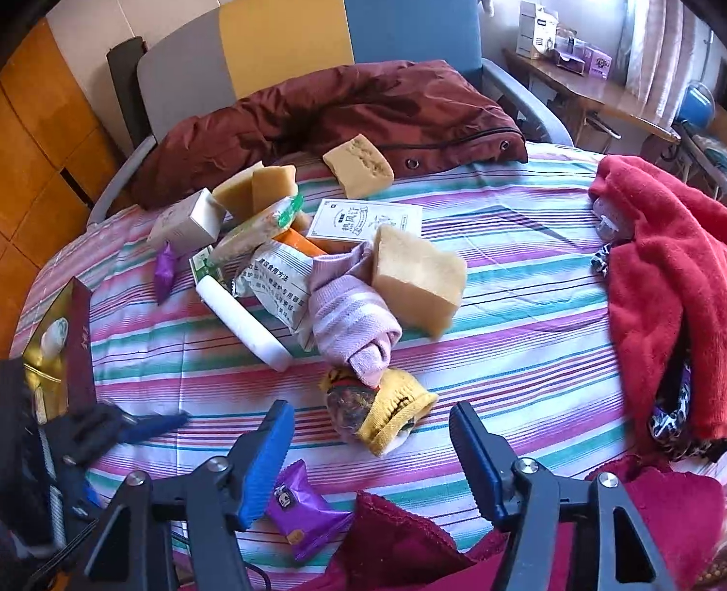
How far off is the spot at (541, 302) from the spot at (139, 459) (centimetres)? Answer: About 44cm
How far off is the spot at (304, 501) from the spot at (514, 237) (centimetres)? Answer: About 31cm
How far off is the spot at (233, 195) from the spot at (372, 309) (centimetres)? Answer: About 23cm
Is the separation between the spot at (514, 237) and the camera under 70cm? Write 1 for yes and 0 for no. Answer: 1
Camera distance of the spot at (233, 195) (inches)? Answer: About 12in
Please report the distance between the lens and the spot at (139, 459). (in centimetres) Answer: About 21cm
